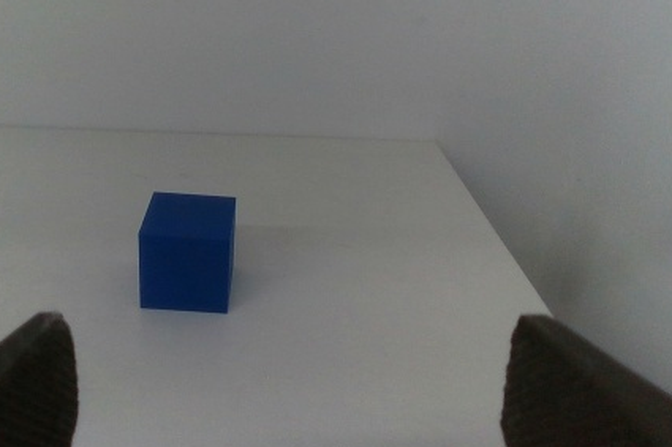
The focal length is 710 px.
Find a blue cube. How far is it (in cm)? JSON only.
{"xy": [187, 253], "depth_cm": 39.6}
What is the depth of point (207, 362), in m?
0.379
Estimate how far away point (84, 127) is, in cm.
65.9
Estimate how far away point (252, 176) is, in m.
0.586
